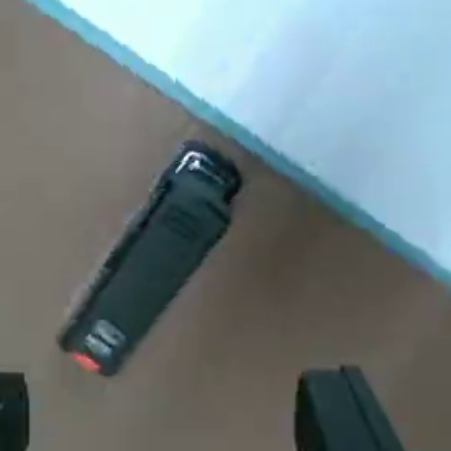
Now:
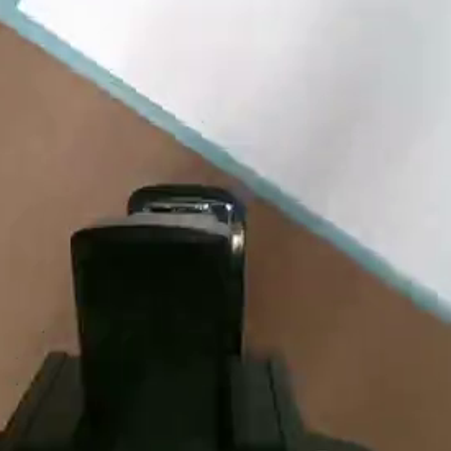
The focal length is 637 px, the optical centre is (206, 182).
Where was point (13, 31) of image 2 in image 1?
[32, 6]
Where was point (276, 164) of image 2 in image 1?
[291, 139]
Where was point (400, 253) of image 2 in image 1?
[417, 229]
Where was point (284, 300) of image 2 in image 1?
[297, 273]
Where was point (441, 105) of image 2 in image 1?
out of view
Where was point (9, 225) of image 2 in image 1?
[32, 194]
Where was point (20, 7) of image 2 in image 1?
out of view
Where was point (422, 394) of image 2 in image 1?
[436, 369]
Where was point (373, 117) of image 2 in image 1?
[392, 91]
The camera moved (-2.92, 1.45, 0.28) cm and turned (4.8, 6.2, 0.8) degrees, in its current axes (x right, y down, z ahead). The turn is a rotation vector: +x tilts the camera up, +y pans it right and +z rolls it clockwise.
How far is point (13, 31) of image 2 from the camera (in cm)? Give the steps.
In image 1: (32, 6)
Lens distortion: small
Without the rotation = (32, 6) rotated by (-4.8, -6.2, -0.8) degrees = (-43, 60)
Disparity in x = -43 − 13 = -56 px
Pixels from centre = -43 − 206 = -249 px
Depth = (focal length × move right − pixels from centre × move ahead) ÷ disparity = (637 × (-2.92) − (-249) × 0.28) ÷ (-56) = (-1860.04 − (-69.72)) ÷ (-56) = -1790.32 ÷ (-56) = 32.0 cm
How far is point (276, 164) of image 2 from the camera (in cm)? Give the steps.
In image 1: (291, 139)
Lens distortion: small
Without the rotation = (291, 139) rotated by (-4.8, -6.2, -0.8) degrees = (221, 192)
Disparity in x = 221 − 276 = -55 px
Pixels from centre = 221 − 206 = 15 px
Depth = (focal length × move right − pixels from centre × move ahead) ÷ disparity = (637 × (-2.92) − 15 × 0.28) ÷ (-55) = (-1860.04 − 4.2) ÷ (-55) = -1864.24 ÷ (-55) = 33.9 cm
